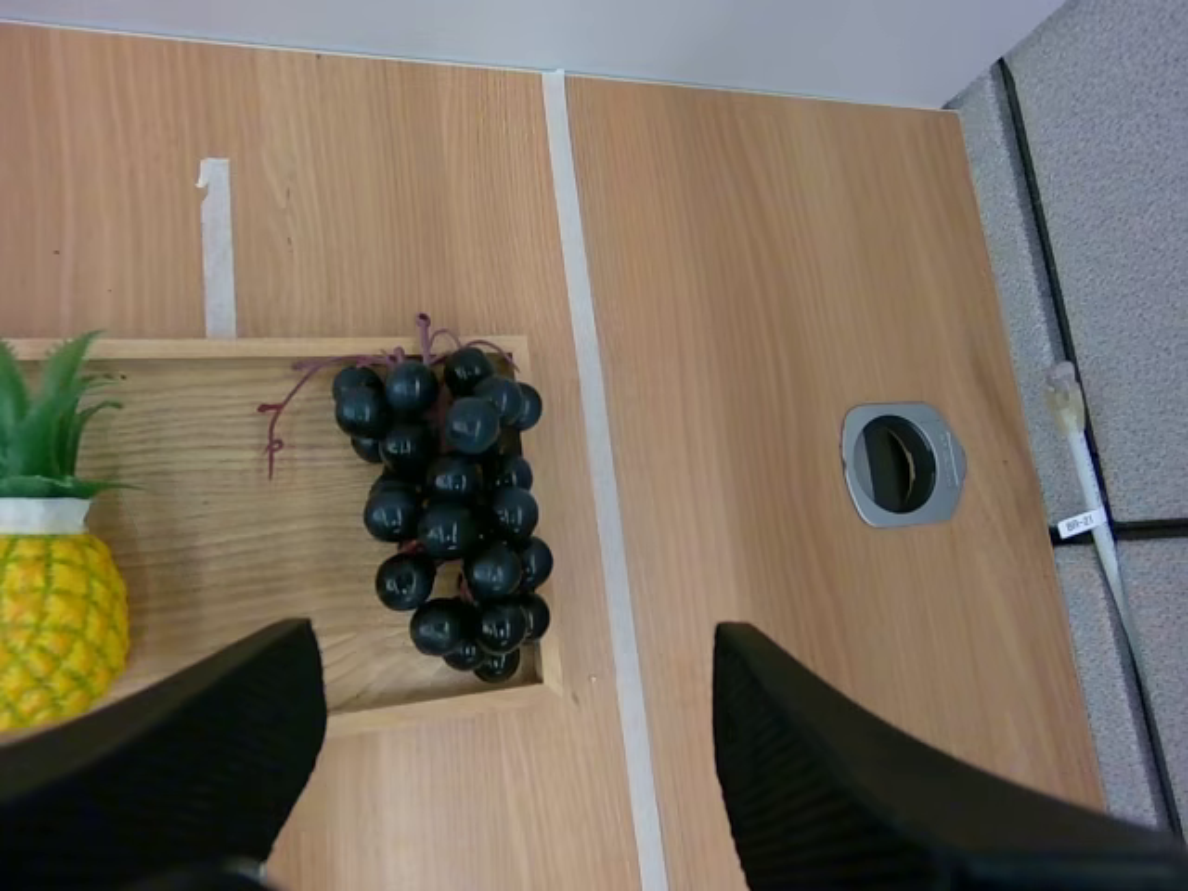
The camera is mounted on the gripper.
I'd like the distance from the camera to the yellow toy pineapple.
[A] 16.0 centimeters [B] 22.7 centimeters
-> B
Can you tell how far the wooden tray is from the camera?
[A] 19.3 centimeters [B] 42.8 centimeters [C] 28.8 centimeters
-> C
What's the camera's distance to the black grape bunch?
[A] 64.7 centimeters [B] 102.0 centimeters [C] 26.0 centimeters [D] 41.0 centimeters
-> C
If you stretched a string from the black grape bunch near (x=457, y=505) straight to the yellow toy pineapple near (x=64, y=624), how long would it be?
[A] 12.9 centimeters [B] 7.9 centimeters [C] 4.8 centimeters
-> A
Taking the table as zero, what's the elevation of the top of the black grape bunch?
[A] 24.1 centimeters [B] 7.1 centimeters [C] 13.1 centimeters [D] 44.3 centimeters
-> B
